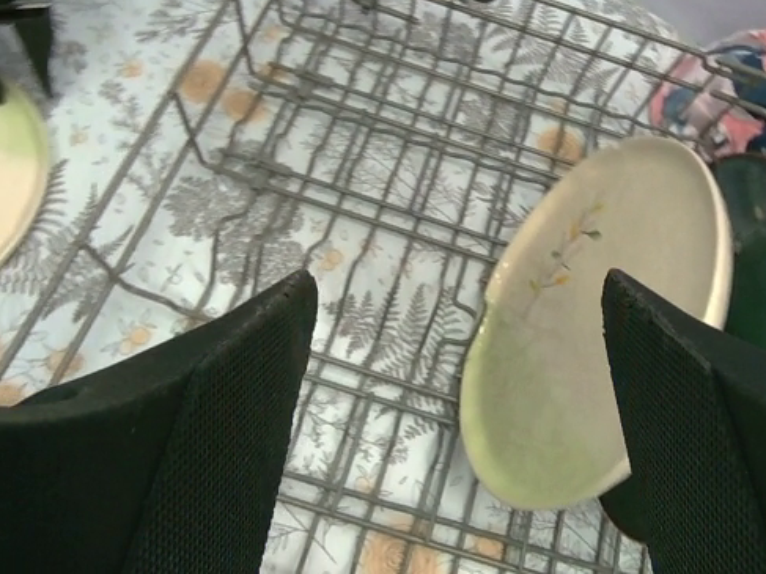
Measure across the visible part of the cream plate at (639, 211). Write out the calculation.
Physical size ~ 19.9 cm
Edge pixels: (488, 488), (696, 158)
Size in pixels = sqrt((696 - 488)**2 + (488 - 158)**2) = 390 px
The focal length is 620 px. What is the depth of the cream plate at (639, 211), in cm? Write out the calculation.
Depth = focal length * physical size / size in pixels = 620 * 19.9 / 390 = 31.6 cm
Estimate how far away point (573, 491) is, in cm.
26.8
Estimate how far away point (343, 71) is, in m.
0.50
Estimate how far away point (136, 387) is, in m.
0.08
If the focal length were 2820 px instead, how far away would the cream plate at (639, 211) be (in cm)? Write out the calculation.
Depth = focal length * physical size / size in pixels = 2820 * 19.9 / 390 = 143.9 cm
